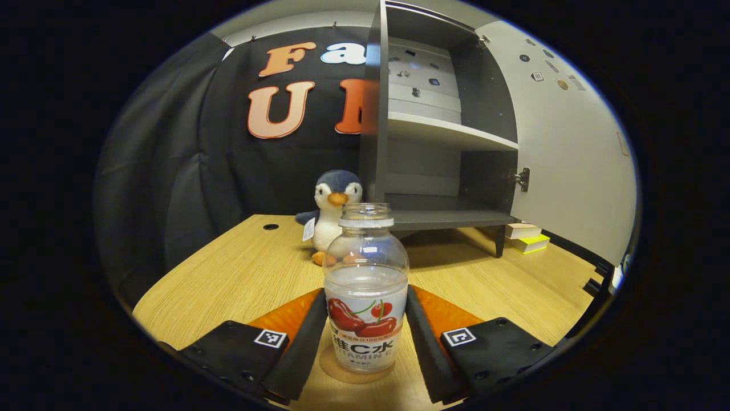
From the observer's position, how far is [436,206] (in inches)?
17.06

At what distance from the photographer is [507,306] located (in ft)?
0.695

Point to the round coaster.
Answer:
[352, 377]

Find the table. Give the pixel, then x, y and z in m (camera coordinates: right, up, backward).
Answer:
(227, 279), at (-0.287, -0.165, -0.264)

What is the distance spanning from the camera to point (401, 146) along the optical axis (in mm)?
538

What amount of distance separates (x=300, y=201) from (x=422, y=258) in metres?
0.553

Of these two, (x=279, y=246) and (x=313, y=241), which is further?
(x=279, y=246)

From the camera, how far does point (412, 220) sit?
1.079 feet

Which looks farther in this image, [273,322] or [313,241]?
[313,241]

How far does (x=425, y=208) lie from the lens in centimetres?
40.4

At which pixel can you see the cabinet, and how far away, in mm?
(445, 131), 307 mm

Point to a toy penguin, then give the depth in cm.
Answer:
(331,210), 37.3 cm

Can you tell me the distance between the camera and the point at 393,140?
1.681 feet

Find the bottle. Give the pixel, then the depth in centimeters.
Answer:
[365, 286], 10.2 centimeters

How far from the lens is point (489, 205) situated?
0.449 m

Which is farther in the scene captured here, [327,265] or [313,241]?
[313,241]

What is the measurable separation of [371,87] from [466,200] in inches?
18.07

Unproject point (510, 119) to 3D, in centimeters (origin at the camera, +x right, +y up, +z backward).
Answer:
(38.0, 27.3, -32.2)

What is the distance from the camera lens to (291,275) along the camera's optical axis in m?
0.330

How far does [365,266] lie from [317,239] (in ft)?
1.015

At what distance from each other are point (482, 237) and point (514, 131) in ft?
1.325

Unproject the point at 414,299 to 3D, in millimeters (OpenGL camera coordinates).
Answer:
(33, -74, -114)
